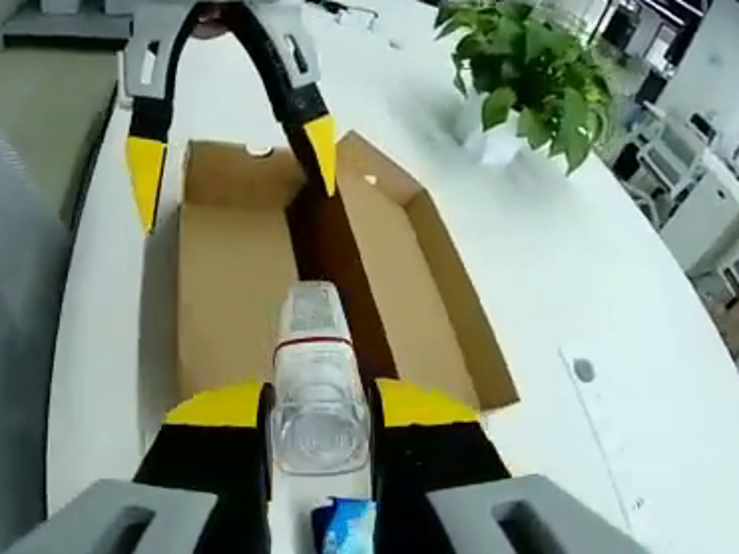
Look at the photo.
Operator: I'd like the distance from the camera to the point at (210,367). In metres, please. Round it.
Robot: Maybe 0.34m.
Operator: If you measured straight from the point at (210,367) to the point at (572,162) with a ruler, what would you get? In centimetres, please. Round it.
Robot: Straight line: 63cm.
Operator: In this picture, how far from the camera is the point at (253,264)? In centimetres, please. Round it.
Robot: Depth: 43cm.
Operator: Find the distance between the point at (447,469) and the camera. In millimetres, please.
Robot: It's 72mm away.
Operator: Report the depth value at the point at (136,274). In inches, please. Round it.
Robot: Looks like 14in.
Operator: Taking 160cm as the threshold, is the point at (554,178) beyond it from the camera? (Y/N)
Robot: N
